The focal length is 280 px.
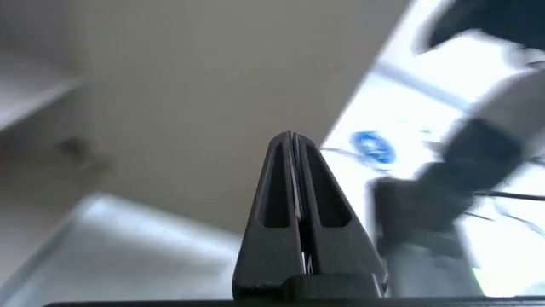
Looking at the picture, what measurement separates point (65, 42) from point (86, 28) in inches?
1.74

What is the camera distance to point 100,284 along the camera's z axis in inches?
23.55

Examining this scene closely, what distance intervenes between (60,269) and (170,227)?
9.86 inches

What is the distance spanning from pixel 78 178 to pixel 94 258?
197 mm

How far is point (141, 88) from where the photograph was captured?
0.43 meters

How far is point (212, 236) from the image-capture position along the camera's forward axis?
794mm

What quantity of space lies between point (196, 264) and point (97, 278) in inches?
8.68

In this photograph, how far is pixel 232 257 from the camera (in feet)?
2.53

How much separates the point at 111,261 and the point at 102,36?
506 mm

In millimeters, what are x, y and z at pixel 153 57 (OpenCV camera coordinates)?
(-170, -145, 396)

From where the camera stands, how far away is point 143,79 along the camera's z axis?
42.2 cm

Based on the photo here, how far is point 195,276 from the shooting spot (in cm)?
69.2

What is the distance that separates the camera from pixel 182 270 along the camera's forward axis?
27.18 inches

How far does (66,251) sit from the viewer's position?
61.6 cm

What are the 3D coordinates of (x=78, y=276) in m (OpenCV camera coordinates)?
(-0.418, 0.257, 0.592)

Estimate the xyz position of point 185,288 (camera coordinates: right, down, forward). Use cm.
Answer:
(-20.7, 31.5, 66.2)

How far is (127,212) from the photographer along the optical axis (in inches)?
29.05

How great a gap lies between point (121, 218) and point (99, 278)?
0.16 metres
